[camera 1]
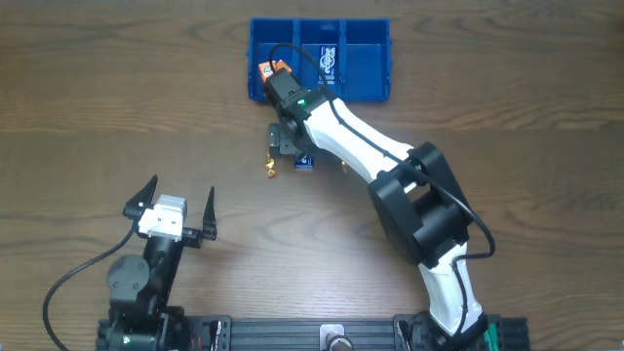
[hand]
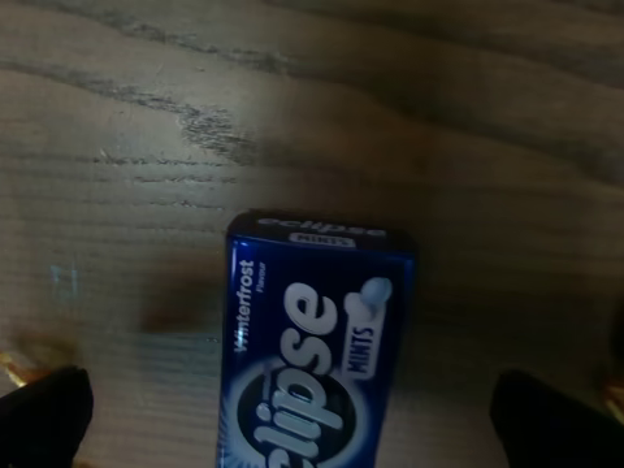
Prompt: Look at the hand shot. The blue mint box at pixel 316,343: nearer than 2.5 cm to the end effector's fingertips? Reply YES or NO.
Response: YES.

